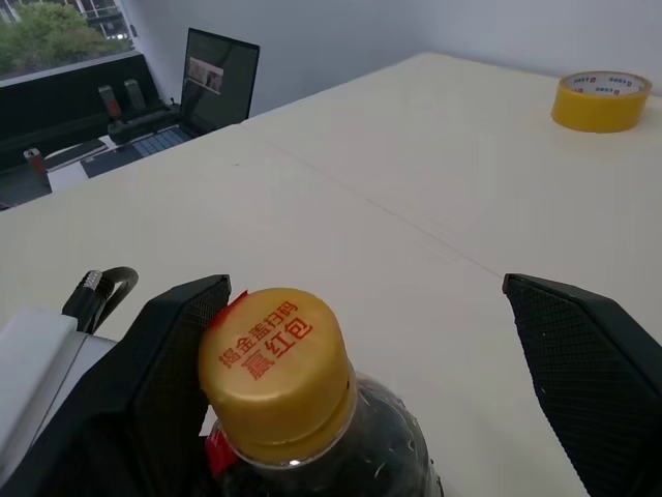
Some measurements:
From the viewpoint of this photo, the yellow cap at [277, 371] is 7 cm away.
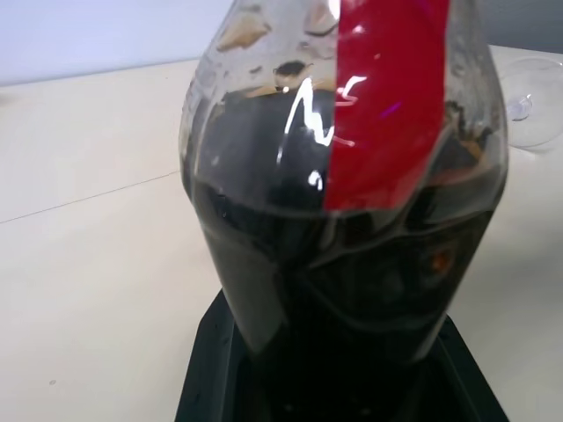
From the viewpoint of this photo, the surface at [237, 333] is 7 cm away.
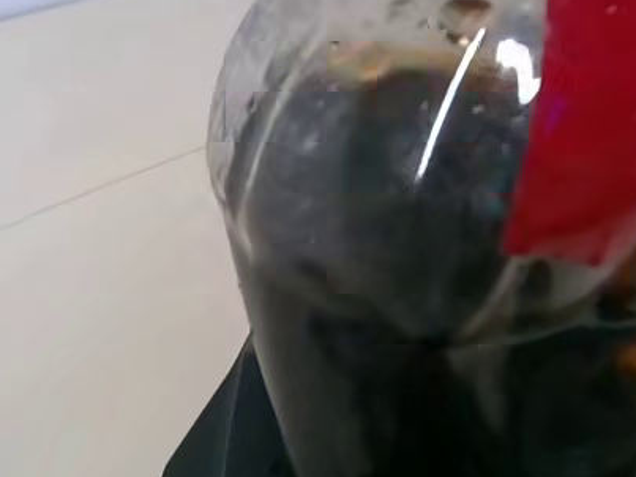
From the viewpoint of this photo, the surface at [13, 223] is 29 cm away.
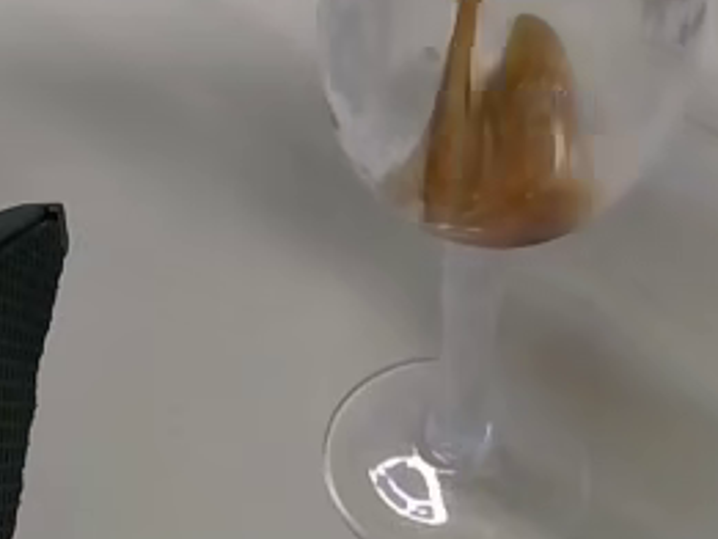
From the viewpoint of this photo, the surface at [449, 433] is 29 cm away.
